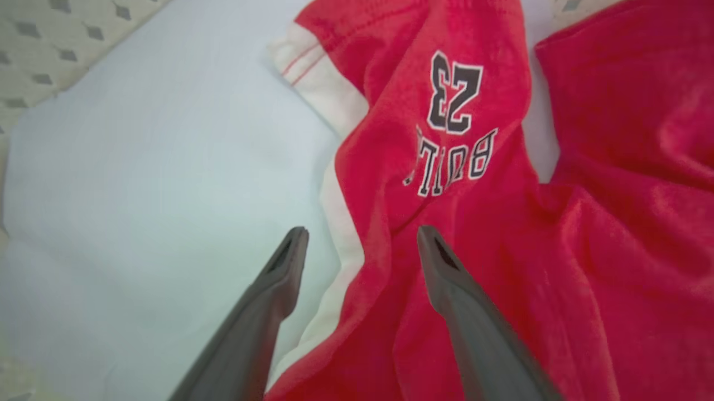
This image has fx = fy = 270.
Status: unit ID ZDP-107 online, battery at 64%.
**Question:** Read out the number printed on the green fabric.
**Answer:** The fabric is red; it reads 23.

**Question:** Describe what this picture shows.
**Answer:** Two dark gripper fingers are over a red garment with white trim and printed lettering, lying on a pale surface.

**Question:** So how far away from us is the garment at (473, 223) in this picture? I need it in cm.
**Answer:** 13.2 centimeters

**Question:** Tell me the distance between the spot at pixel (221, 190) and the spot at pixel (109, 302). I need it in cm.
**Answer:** 7.4 centimeters

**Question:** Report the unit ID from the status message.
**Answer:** ZDP-107

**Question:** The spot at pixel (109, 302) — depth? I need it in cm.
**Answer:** 12.0 centimeters

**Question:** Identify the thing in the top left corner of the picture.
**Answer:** It is a whitish piece with rows of diamond-shaped holes, like the side of a basket.

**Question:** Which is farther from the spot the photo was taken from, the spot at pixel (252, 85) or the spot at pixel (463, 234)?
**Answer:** the spot at pixel (463, 234)

